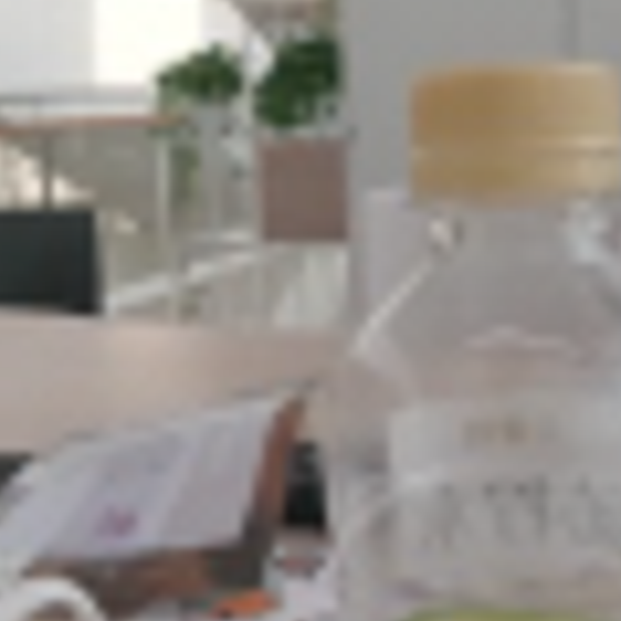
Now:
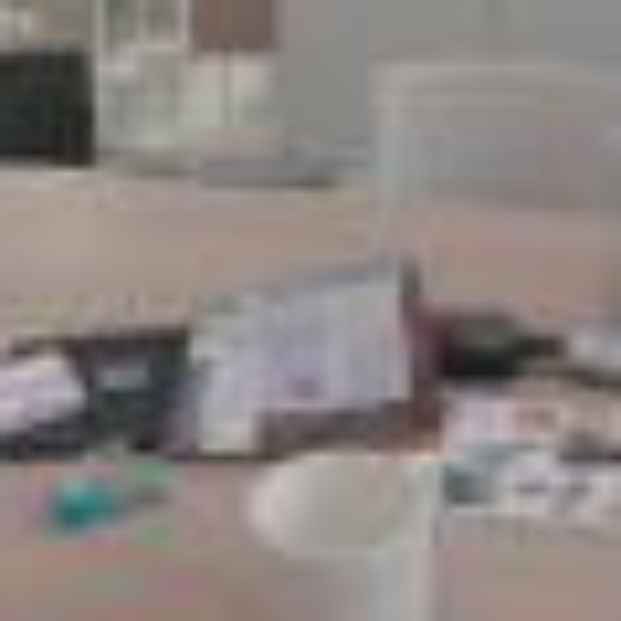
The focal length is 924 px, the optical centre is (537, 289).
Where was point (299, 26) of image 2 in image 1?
[369, 211]
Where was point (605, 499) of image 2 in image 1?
out of view
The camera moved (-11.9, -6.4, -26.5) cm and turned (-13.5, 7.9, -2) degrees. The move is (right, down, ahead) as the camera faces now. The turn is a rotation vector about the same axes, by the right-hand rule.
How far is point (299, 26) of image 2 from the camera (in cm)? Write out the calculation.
In image 1: (369, 211)
Lens distortion: too large to triangulate
Depth ≈ 310.3 cm
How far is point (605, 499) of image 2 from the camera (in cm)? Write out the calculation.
In image 1: out of view, so can't triangulate
Depth ≈ 62.2 cm
